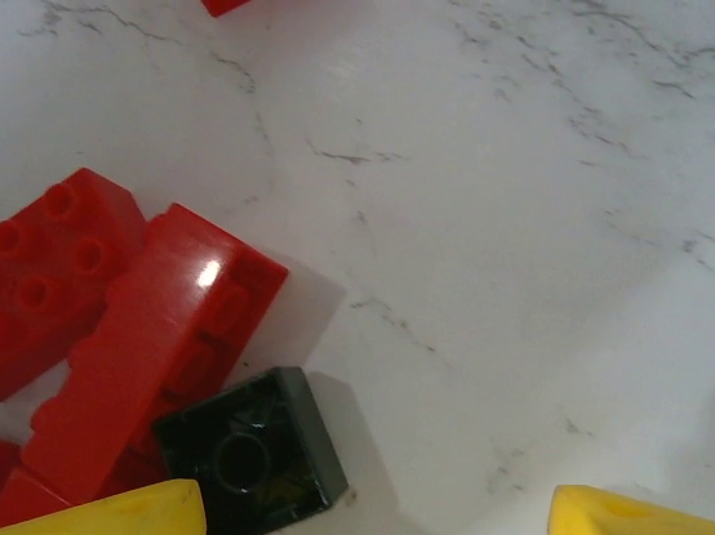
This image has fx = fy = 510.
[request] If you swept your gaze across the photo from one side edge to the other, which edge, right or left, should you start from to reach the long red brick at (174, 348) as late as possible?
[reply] right
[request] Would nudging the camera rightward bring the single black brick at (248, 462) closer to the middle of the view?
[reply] no
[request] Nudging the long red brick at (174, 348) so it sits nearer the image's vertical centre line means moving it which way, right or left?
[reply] right
